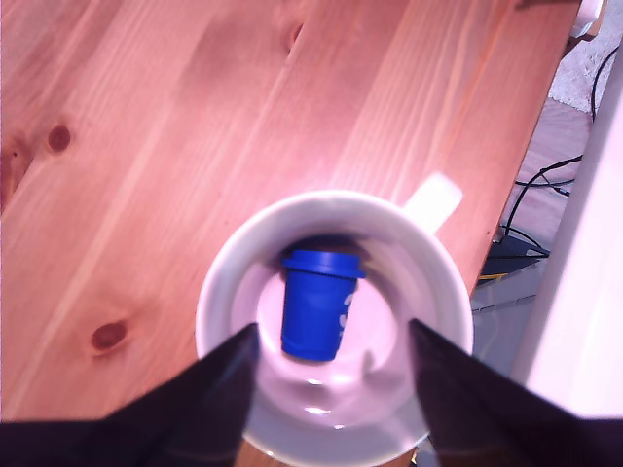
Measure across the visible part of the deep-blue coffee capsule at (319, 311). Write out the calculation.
Real size ≈ 4.6 cm
Opposite edges: (315, 362), (324, 251)
Size in pixels = √((324 − 315)² + (362 − 251)²) = 111 px
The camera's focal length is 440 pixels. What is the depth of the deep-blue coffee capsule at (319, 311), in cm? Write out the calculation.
Depth = focal length × real size / size in pixels = 440 × 4.6 / 111 = 18.2 cm
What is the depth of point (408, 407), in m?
0.144
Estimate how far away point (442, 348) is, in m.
0.108
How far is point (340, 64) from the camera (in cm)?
23.5
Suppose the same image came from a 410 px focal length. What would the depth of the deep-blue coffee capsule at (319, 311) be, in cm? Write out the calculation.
Depth = focal length × real size / size in pixels = 410 × 4.6 / 111 = 17.0 cm
